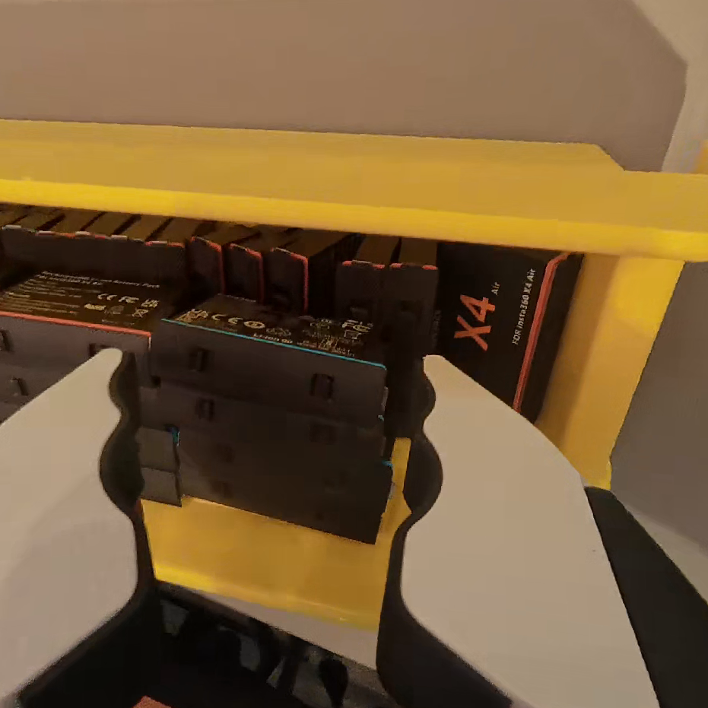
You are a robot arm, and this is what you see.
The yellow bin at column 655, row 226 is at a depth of 9.1 centimeters.
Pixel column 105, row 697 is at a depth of 6.4 centimeters.
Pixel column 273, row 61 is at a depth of 18.6 centimeters.
